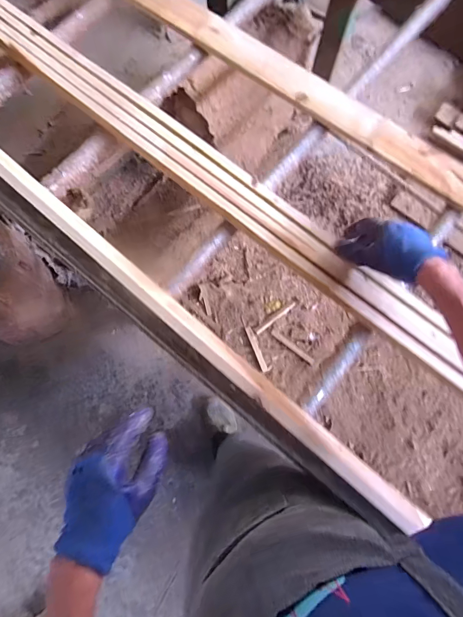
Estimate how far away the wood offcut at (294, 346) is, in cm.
139.6
